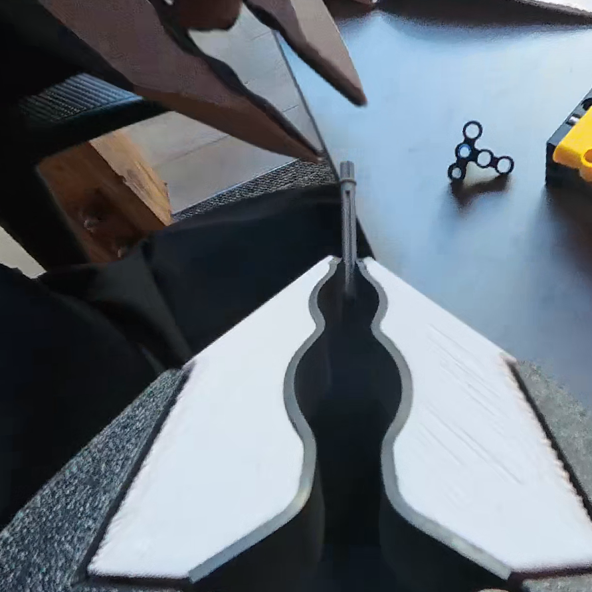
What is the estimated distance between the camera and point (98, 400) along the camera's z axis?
266 millimetres

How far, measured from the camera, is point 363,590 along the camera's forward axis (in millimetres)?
192

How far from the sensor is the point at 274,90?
1.38m

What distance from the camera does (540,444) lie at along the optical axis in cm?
7.6

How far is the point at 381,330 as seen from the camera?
0.11 meters

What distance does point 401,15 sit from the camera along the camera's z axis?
275mm

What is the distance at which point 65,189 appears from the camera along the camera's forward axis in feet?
3.44

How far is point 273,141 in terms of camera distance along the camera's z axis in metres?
0.18
